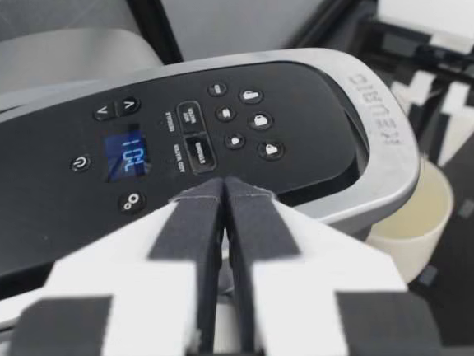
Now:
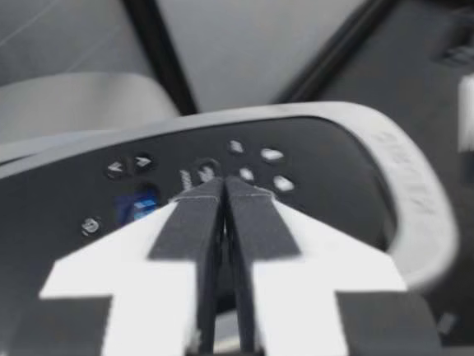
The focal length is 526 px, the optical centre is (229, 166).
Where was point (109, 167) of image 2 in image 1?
[98, 111]
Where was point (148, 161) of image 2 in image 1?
[135, 104]
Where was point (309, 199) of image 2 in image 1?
[285, 135]
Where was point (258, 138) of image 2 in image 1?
[238, 81]
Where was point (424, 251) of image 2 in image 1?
[391, 179]
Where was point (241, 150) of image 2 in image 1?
[221, 92]
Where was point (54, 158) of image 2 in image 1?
[46, 105]
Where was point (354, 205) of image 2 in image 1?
[327, 139]
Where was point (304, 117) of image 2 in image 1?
[283, 62]
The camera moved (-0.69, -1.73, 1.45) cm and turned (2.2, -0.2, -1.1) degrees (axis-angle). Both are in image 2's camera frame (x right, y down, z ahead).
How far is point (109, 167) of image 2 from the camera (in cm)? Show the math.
Match in image 1: (98, 111)
Lens distortion: small
Corrected for the turn = (98, 111) rotated by (-2.2, 0.2, 1.1) degrees = (101, 129)
Shift in y = 129 − 167 = -38 px
Pixels from centre = 129 − 166 = -37 px
Depth = (focal length × move down − pixels from centre × move ahead) ÷ shift = (526 × (-1.73) − (-37) × 1.45) ÷ (-38) = (-909.98 − (-53.65)) ÷ (-38) = -856.33 ÷ (-38) = 22.5 cm
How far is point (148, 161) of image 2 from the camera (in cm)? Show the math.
Match in image 1: (135, 104)
Lens distortion: small
Corrected for the turn = (135, 104) rotated by (-2.2, 0.2, 1.1) degrees = (138, 123)
Shift in y = 123 − 161 = -38 px
Pixels from centre = 123 − 166 = -43 px
Depth = (focal length × move down − pixels from centre × move ahead) ÷ shift = (526 × (-1.73) − (-43) × 1.45) ÷ (-38) = (-909.98 − (-62.35)) ÷ (-38) = -847.63 ÷ (-38) = 22.3 cm
